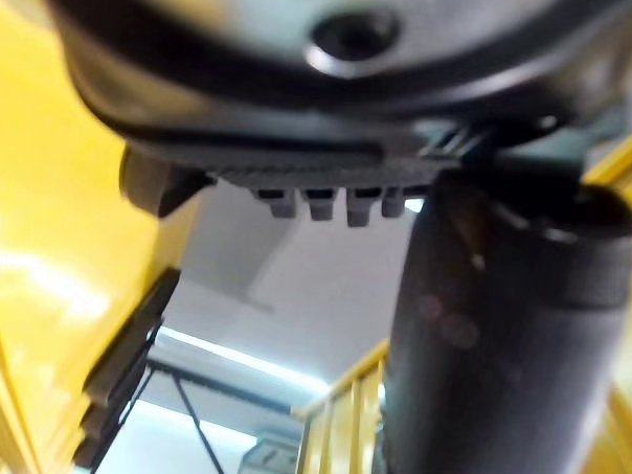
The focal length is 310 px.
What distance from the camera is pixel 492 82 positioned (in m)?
0.043

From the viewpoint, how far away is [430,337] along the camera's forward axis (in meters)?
0.053

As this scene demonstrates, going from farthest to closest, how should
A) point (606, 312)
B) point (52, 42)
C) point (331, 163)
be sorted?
point (52, 42) → point (331, 163) → point (606, 312)

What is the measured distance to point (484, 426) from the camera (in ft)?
0.154

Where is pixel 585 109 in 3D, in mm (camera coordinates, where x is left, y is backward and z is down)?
(-39, -45, -19)

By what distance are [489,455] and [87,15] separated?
0.087 meters

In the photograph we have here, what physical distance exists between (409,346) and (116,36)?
6.7 centimetres

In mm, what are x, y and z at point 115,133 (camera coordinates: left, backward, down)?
(35, -58, -18)

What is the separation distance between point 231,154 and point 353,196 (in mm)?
51

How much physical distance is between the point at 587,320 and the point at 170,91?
0.067 meters

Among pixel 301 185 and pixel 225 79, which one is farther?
pixel 301 185

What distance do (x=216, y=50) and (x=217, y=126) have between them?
0.011 m

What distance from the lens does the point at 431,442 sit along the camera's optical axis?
0.053 m

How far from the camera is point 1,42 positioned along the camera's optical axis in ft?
0.501

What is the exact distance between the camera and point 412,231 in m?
0.060

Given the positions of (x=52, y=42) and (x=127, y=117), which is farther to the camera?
(x=52, y=42)

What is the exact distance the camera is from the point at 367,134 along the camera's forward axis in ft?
0.166

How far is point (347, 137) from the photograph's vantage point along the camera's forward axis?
0.052m

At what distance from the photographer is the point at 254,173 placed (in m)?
0.073

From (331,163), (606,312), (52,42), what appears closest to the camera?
(606,312)

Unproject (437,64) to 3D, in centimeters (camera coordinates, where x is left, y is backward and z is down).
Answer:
(-1.7, -4.3, -2.3)

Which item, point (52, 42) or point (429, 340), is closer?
point (429, 340)

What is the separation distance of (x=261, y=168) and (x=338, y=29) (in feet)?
0.104
